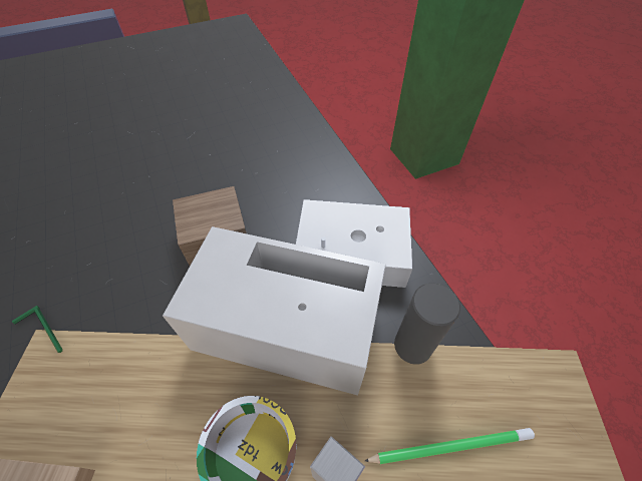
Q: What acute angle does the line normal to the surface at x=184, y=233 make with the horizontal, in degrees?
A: 90°
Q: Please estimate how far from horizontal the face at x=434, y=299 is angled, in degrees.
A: 0°
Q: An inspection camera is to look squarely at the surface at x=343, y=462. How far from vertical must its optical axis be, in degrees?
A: 0°
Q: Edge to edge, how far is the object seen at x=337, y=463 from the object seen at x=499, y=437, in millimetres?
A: 12 millimetres
